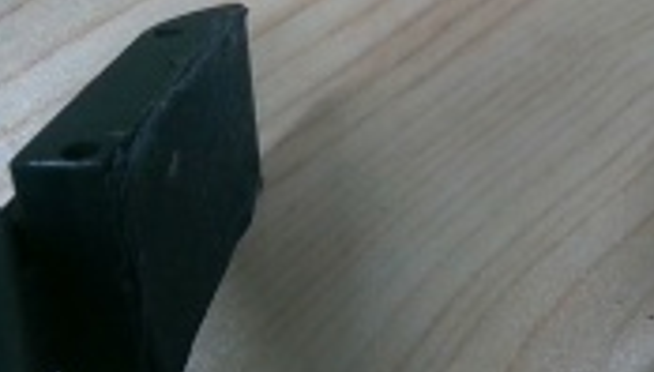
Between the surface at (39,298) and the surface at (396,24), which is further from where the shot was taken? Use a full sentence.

Between the surface at (396,24) and the surface at (39,298), the more distant from the lens is the surface at (396,24).

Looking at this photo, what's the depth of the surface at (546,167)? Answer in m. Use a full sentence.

The distance between the lens and the surface at (546,167) is 0.105 meters.

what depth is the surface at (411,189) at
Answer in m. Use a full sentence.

The distance between the lens and the surface at (411,189) is 0.107 meters.

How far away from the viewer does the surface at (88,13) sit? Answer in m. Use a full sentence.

Relative to the camera, the surface at (88,13) sits at a depth of 0.122 meters.

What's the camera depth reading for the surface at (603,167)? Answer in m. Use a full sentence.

The distance between the lens and the surface at (603,167) is 0.104 meters.

